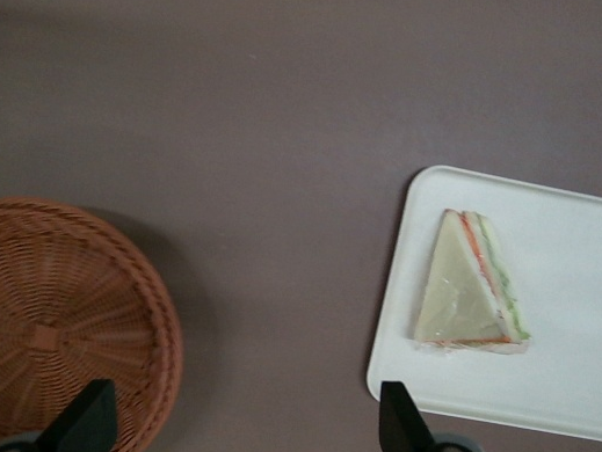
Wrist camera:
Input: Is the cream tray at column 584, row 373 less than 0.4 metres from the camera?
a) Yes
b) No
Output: b)
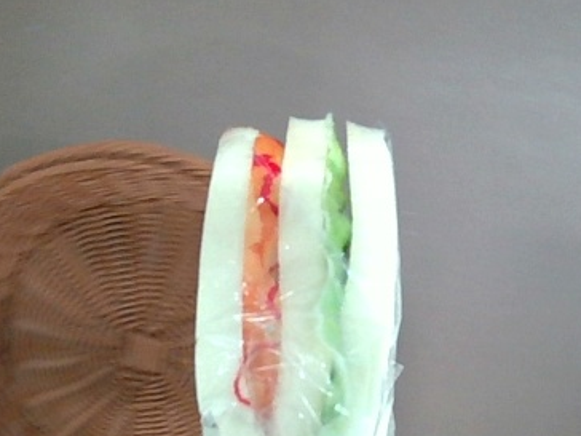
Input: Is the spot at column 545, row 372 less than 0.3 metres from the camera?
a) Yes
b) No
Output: b)
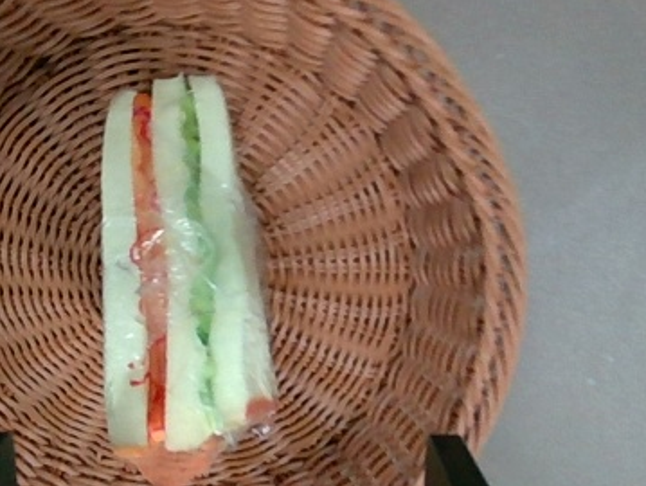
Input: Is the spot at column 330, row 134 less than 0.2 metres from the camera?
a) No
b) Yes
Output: a)
